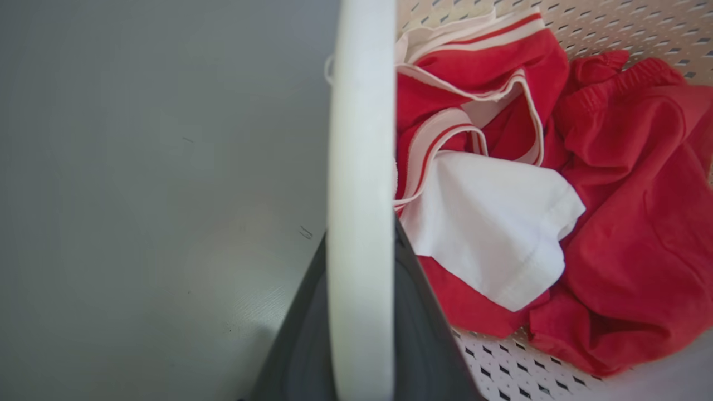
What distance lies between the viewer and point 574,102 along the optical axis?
0.147m

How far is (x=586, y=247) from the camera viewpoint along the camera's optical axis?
140 mm

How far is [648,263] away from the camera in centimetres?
13.1

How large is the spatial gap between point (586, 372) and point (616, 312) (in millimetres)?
35

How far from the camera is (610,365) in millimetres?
126

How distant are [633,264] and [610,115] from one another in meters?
0.080

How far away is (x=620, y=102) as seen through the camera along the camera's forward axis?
14.3 cm

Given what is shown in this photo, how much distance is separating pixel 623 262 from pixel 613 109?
0.082 meters

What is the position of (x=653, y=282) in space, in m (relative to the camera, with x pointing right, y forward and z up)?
(0.149, 0.128, -0.046)

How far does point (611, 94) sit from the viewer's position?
0.480 ft

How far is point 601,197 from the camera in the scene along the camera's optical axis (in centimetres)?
14.4

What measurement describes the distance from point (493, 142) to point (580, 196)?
0.179 feet

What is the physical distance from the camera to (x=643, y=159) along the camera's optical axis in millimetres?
133

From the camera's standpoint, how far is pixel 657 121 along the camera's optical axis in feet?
0.418

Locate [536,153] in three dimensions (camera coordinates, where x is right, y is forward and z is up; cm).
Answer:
(10.4, 15.5, 2.2)

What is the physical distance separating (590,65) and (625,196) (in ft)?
0.265

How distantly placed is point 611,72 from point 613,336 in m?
0.146

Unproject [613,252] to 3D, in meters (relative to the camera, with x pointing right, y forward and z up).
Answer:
(0.135, 0.137, -0.032)
